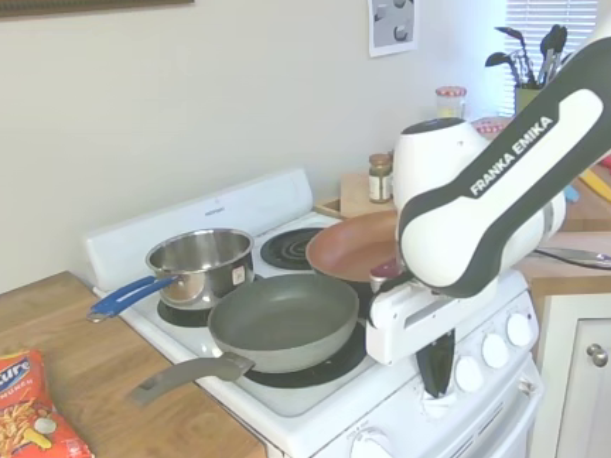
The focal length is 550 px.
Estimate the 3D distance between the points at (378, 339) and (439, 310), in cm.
8.7
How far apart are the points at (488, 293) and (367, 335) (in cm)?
18.0
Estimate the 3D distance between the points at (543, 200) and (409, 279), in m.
0.23
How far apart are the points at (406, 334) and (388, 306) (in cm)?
4.7
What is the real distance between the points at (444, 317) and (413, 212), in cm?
21.9
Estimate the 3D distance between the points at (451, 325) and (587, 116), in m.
0.35
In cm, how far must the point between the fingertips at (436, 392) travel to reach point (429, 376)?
3.6
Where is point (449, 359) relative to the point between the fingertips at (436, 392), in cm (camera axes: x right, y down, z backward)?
1.1, -4.7, 2.0
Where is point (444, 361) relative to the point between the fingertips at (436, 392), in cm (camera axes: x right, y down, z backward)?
0.5, -4.6, 2.5
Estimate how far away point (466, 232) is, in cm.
44.4
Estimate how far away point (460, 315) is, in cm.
66.7
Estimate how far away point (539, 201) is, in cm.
40.7
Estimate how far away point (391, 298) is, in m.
0.60
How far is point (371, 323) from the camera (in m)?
0.61
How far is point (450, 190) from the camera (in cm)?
45.1
